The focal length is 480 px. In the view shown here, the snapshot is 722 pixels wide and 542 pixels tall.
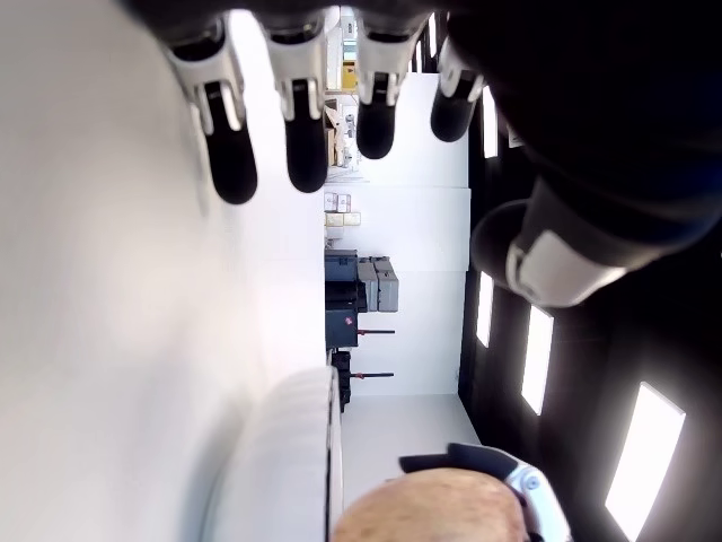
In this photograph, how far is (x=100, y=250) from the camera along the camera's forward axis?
7.8 centimetres

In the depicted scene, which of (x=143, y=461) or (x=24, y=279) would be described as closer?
(x=24, y=279)

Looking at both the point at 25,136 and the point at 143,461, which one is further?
the point at 143,461

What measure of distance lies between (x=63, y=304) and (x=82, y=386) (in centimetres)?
1.6

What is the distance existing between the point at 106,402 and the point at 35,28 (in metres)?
0.070

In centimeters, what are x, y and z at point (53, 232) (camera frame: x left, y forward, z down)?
(4.8, 6.2, -0.7)

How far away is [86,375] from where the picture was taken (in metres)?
0.073

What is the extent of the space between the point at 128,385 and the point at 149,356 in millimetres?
13

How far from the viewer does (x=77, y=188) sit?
0.223ft

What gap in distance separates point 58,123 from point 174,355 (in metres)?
0.075

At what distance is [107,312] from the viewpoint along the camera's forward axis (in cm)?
8.2

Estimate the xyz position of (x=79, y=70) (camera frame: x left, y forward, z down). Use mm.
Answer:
(47, 61, -34)

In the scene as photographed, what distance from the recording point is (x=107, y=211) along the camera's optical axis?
0.262 feet

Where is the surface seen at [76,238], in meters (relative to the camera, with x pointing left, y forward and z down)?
(0.049, 0.069, -0.006)

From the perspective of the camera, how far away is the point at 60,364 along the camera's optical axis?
2.54 inches

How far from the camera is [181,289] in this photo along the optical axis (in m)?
0.123

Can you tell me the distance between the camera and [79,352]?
0.071 metres

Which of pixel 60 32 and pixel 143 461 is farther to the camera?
pixel 143 461

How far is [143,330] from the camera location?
99mm

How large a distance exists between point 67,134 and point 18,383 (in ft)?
0.131
